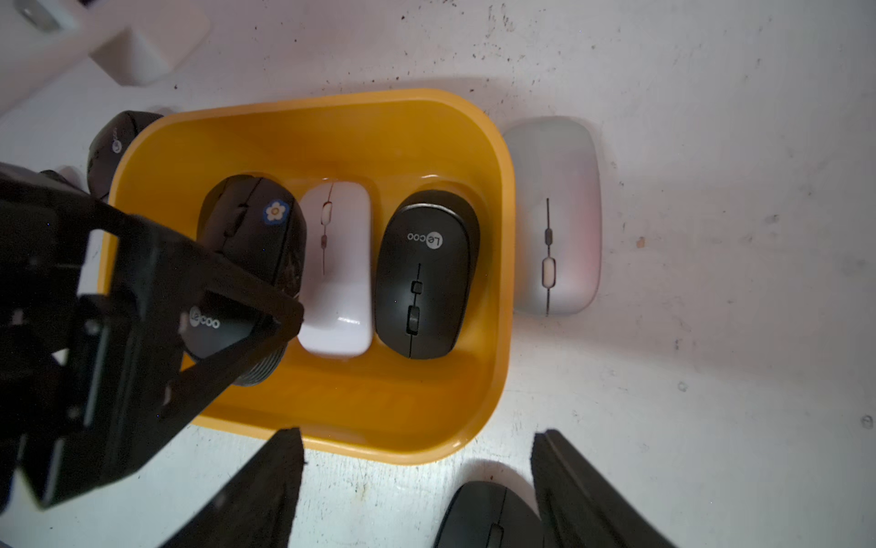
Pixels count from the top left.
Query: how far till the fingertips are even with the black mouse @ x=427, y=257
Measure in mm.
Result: 100 millimetres
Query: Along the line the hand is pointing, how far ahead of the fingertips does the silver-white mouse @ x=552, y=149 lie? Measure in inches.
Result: 5.3 inches
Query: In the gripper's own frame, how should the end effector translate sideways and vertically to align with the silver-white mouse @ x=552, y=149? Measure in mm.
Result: right 76 millimetres, up 68 millimetres
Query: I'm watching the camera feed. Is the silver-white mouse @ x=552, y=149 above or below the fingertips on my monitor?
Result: above
